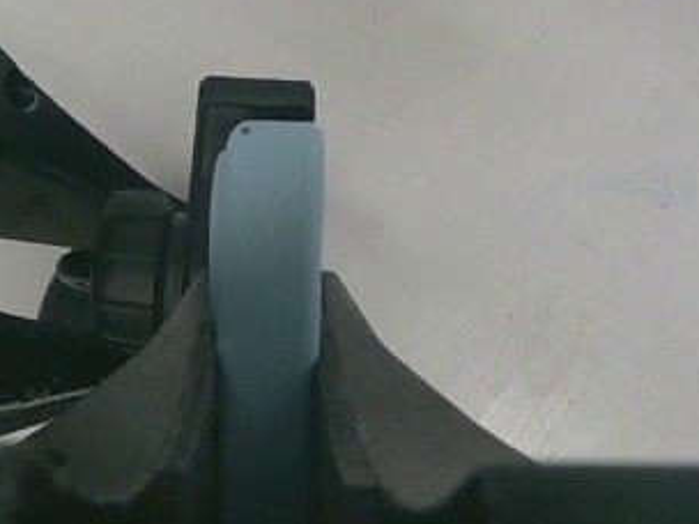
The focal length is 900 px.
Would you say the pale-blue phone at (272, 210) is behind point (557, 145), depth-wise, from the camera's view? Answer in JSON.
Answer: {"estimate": false}
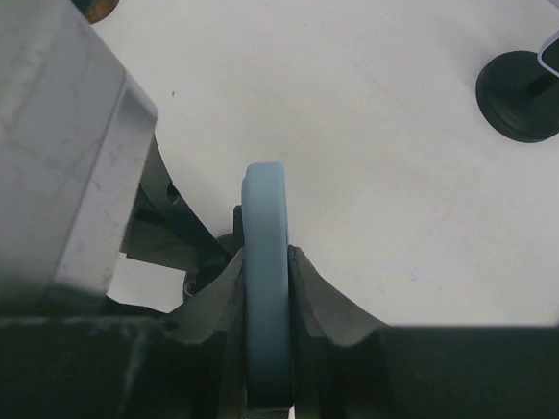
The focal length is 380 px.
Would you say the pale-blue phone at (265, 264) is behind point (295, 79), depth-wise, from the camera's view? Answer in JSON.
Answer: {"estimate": false}
